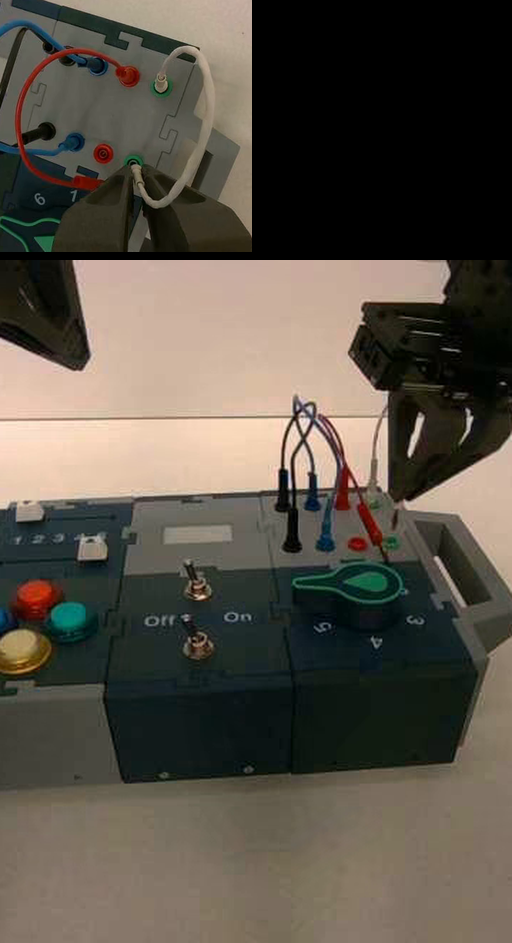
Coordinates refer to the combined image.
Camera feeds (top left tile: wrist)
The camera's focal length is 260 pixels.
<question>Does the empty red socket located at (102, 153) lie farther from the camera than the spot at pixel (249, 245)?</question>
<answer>Yep.</answer>
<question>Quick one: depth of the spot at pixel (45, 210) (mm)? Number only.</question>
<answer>190</answer>
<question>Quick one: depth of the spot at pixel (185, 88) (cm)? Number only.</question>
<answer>16.9</answer>
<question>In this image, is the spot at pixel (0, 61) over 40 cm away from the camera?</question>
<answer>Nope.</answer>
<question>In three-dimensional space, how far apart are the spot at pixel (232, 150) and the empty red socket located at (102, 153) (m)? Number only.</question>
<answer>0.087</answer>
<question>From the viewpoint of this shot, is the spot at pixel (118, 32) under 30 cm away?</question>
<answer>Yep.</answer>
